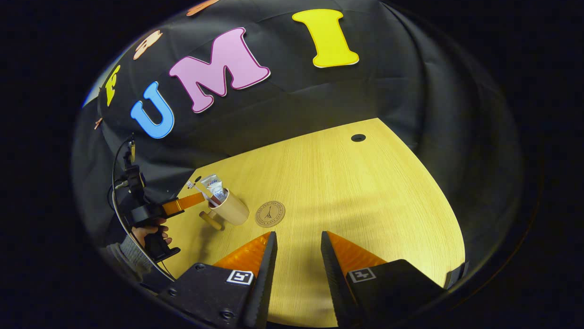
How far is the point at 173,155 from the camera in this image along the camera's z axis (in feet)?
2.324

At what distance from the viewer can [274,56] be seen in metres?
0.385

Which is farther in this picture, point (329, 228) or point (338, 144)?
point (338, 144)

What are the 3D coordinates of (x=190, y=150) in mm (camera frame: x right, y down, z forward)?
(-561, -90, 708)

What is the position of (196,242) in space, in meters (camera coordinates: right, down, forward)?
(-0.310, 0.280, 0.359)

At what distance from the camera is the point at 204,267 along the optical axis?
0.064 meters

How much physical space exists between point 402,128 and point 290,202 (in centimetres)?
55.8

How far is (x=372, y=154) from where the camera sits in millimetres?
390

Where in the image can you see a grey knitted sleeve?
[126,253]

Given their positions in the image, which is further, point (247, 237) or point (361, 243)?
point (247, 237)

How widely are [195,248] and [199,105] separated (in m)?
0.603

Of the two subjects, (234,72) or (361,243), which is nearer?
(361,243)

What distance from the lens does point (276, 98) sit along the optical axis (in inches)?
20.46

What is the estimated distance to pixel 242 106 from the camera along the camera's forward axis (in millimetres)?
540

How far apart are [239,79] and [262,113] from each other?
0.186 meters

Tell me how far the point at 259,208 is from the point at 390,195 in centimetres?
33.0

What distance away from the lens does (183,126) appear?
576mm

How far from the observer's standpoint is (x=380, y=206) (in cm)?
25.9

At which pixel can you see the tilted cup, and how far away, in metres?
[230, 209], 0.343 metres
